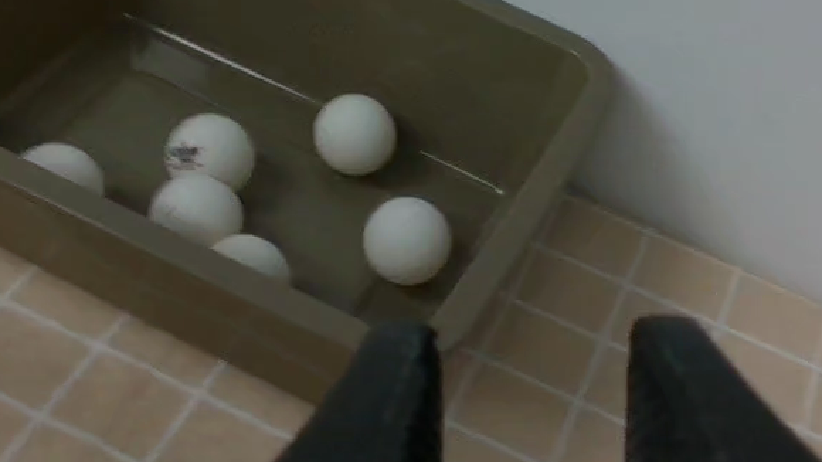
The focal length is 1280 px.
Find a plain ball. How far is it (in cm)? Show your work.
Position in the image: (357, 136)
Edge pixels: (313, 134), (396, 134)
Apparent size = 396 - 313 = 83 px
True size: about 4.0 cm
Distance from the camera = focal length * true size / apparent size = 1280 * 4.0 / 83 = 61.7 cm
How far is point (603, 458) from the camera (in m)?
0.550
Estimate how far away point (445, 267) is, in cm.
61.2
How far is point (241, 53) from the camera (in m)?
0.690
